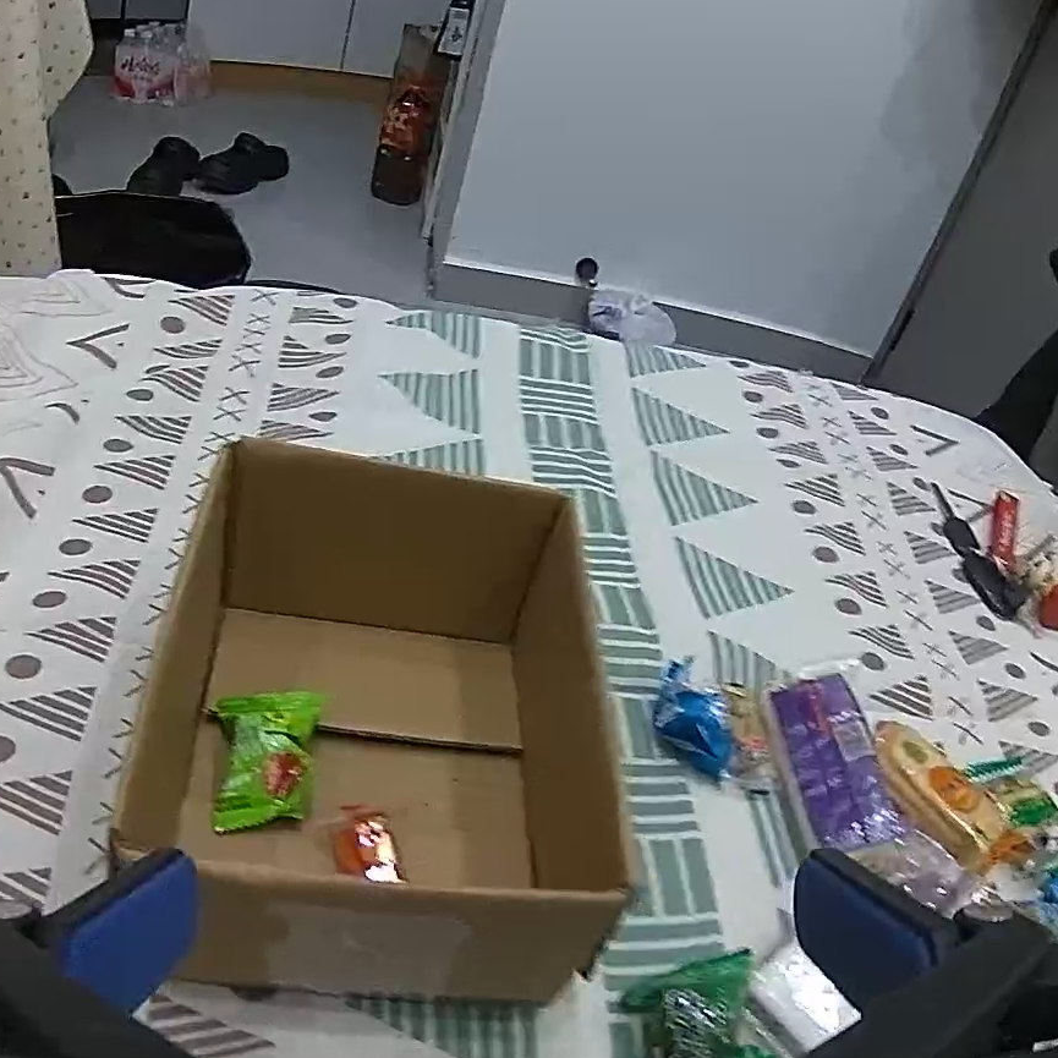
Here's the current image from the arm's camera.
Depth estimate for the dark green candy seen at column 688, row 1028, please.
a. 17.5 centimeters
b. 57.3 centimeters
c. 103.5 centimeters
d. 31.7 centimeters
d
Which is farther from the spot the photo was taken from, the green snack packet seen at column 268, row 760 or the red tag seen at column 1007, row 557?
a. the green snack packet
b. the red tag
b
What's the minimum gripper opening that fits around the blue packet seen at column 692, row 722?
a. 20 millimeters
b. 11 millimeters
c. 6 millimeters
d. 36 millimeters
d
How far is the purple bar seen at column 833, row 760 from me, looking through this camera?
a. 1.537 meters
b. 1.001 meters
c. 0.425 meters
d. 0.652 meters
c
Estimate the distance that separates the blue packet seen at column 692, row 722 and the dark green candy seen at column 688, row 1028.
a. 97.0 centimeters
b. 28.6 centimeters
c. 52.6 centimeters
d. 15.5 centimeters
d
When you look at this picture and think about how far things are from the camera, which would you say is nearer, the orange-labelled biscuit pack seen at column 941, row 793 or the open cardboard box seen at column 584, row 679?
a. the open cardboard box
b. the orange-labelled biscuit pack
a
